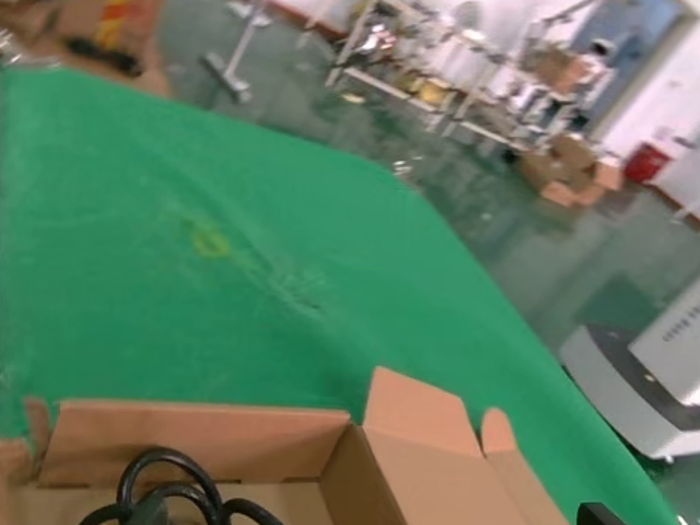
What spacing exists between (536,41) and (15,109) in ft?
16.515

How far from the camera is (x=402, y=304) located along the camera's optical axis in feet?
2.048

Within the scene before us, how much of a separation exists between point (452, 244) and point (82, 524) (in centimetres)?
64.6

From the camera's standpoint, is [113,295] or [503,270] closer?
[113,295]

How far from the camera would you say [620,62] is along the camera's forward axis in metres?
5.595

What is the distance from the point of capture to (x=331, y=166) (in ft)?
2.711

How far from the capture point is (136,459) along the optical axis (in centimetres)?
29.3

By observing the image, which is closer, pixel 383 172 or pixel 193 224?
pixel 193 224

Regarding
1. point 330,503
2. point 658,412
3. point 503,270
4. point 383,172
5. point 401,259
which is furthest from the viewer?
point 503,270

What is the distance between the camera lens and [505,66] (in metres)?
4.915

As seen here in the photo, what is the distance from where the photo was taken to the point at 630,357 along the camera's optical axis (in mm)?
2228

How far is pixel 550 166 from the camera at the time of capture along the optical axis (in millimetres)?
4827

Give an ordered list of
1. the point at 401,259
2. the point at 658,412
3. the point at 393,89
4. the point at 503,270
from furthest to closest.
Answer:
the point at 393,89, the point at 503,270, the point at 658,412, the point at 401,259

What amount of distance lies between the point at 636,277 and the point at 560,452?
154.87 inches

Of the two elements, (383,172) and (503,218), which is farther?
(503,218)

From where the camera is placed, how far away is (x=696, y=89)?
19.557 feet

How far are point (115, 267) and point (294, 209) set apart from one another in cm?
25.9

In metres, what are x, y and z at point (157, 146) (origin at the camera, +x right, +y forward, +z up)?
(-0.205, 0.621, 0.123)

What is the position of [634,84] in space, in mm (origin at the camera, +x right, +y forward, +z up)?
(2745, 5786, 1716)

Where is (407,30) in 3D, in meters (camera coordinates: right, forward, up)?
(0.447, 4.668, 1.820)

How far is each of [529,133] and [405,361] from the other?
521.8 cm

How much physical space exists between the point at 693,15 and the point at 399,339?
6271mm

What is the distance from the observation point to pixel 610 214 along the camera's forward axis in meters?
5.156
